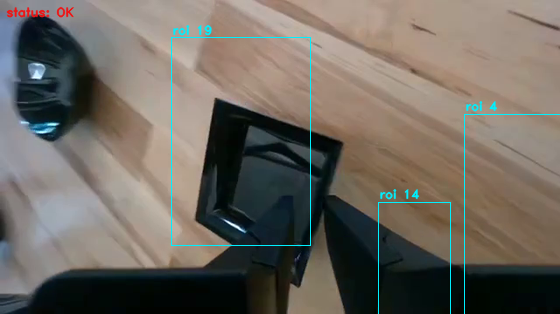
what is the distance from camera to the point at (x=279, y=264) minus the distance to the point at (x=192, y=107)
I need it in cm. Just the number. -9.7
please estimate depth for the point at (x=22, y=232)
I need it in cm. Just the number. 32.0
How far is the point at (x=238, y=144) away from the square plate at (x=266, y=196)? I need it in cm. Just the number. 2.7
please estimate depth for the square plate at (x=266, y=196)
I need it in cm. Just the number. 13.0
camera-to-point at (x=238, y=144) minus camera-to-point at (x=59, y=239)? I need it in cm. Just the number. -13.9
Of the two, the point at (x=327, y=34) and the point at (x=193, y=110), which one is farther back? point at (x=193, y=110)
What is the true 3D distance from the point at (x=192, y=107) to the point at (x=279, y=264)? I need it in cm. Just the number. 12.0
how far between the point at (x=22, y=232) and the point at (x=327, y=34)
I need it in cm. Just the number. 40.2
